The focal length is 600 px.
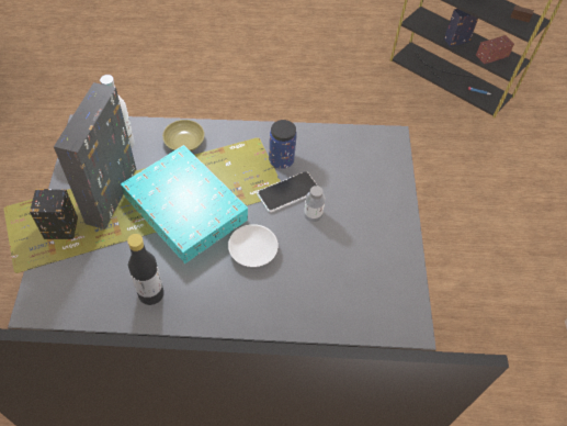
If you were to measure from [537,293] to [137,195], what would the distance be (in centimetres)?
174.8

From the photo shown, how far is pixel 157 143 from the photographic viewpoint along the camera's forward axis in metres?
1.622

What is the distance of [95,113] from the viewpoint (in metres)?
1.277

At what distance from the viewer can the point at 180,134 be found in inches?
64.48

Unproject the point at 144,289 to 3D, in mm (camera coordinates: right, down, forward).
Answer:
(-303, 165, 1283)

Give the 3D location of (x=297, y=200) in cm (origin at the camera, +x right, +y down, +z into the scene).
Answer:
(3.4, -3.2, 152.4)

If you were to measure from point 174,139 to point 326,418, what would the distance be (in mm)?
828

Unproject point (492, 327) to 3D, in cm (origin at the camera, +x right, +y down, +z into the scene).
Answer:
(80.5, 44.3, 238.0)

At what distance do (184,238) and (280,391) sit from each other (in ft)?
1.477

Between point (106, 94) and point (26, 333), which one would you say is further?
point (106, 94)

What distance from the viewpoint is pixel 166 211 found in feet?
4.686

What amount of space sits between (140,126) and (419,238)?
80.3 cm

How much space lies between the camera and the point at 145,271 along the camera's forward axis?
1230mm

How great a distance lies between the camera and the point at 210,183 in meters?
1.481

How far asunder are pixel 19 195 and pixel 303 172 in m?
1.626

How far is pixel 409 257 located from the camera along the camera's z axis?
57.24 inches

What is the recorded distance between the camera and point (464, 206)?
270.4cm

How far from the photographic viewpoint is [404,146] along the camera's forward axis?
1652mm

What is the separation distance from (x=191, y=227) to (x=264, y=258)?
189 millimetres
